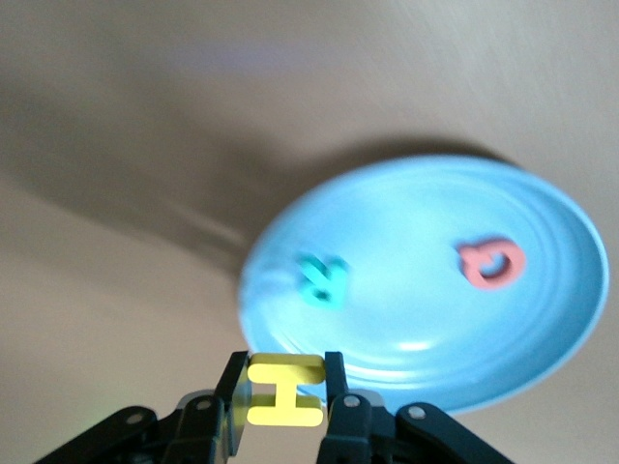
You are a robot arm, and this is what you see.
Prompt: Give the depth of the round blue plate near (542,320) relative to the camera. (Unit: millimetres) Leave out the unit.
Response: 227

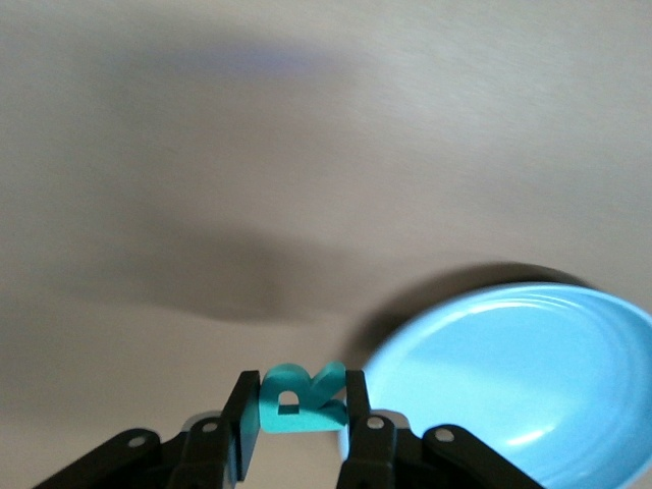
Prompt: Give the depth of the blue plate near (519,382) relative to the camera. (Unit: millimetres) Leave out the unit.
Response: 243

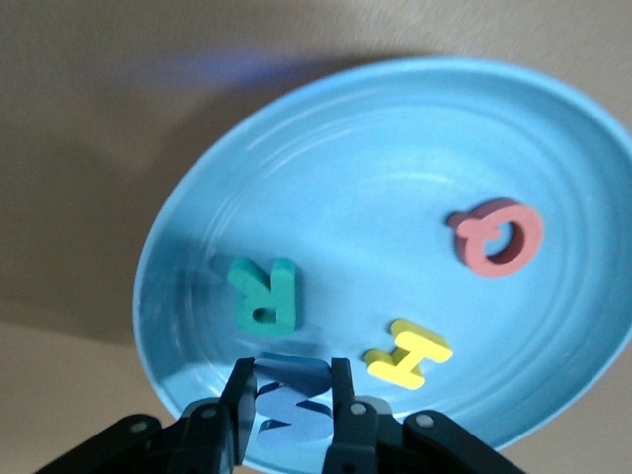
Prompt: Give the depth of the spot at (433,29) relative to the camera. (Unit: millimetres) Leave out the unit.
Response: 119

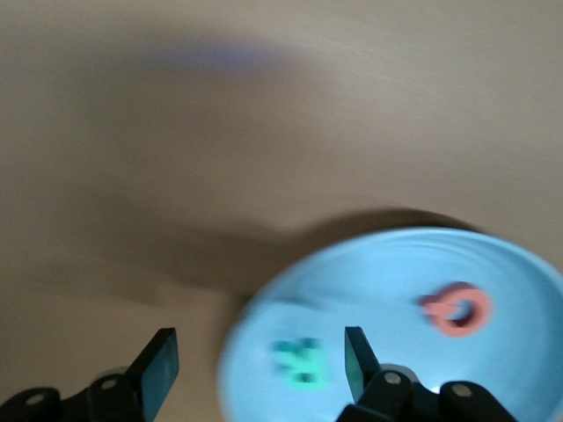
Prompt: Give the depth of the spot at (511,98) relative to the camera. (Unit: millimetres) Leave out the unit.
Response: 154

